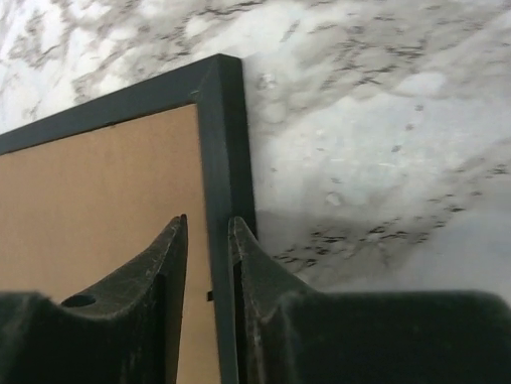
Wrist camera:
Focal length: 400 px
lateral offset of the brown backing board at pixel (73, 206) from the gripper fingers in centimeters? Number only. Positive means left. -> +9.0
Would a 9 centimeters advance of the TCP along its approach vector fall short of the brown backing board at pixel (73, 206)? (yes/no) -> no
